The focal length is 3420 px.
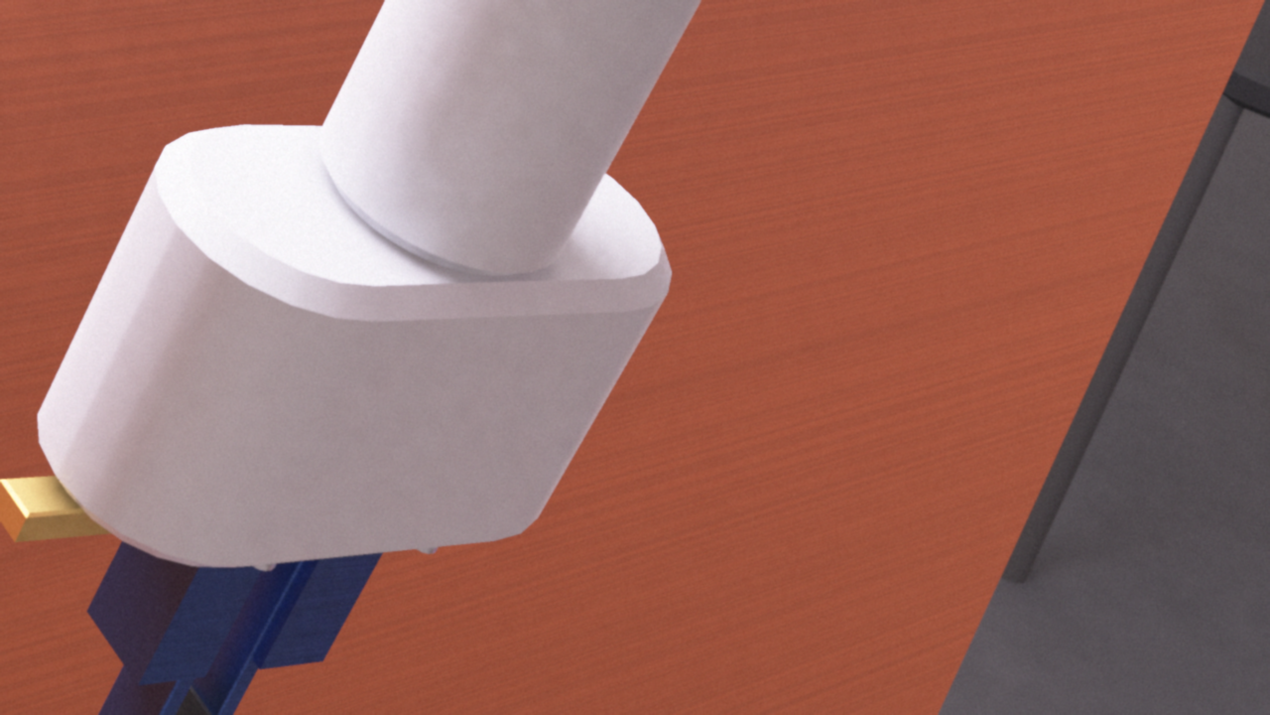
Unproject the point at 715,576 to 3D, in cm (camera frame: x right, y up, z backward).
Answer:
(2.2, -6.0, -94.5)

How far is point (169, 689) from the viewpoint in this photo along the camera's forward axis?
565mm

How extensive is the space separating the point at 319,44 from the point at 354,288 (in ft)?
0.643

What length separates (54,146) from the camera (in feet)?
2.106

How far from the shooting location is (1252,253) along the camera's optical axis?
11.290 feet

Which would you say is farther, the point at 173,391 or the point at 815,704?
the point at 815,704

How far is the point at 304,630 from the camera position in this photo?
1.871 feet

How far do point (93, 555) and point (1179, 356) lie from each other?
2.514 metres

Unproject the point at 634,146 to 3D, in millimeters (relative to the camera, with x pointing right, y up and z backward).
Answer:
(0, 49, -792)

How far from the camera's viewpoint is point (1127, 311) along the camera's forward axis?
2.562m

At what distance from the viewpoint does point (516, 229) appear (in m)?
0.508

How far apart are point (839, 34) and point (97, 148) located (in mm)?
240

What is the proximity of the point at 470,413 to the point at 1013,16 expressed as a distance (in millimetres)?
397

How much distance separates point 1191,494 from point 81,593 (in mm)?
2268

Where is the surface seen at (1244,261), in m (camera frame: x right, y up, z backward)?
(0.609, 0.096, -3.415)

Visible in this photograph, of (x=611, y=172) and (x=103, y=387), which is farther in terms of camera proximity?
(x=611, y=172)

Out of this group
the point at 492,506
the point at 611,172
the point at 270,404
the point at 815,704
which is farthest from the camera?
the point at 815,704

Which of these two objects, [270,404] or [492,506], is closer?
[270,404]

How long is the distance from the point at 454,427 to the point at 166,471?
0.047 metres

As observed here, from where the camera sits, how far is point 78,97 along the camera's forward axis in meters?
0.640

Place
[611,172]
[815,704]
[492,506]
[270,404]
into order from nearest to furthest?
[270,404] → [492,506] → [611,172] → [815,704]

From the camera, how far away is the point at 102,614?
0.559m

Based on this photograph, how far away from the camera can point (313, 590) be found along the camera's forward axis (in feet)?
1.849
